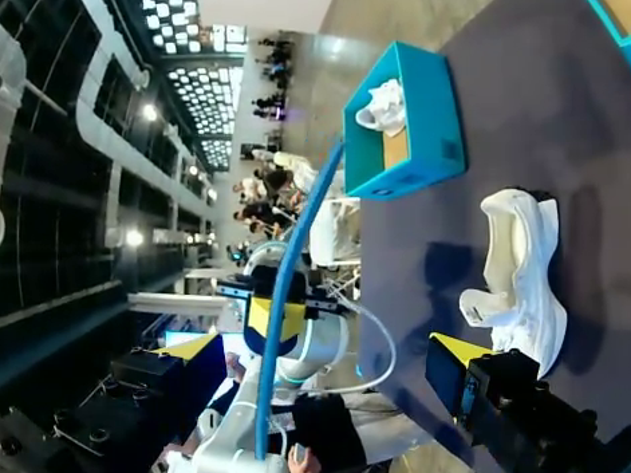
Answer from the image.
(1) Looking at this photo, is the sneaker seen at (x=523, y=269) or the spot at pixel (x=86, y=185) farther from where the picture was taken?
Solution: I think the spot at pixel (x=86, y=185).
(2) Is the spot at pixel (x=212, y=307) less than 14 m from the camera?
Solution: yep
(3) What distance is there between the sneaker seen at (x=523, y=269) and the spot at pixel (x=453, y=216)?
Solution: About 0.30 m.
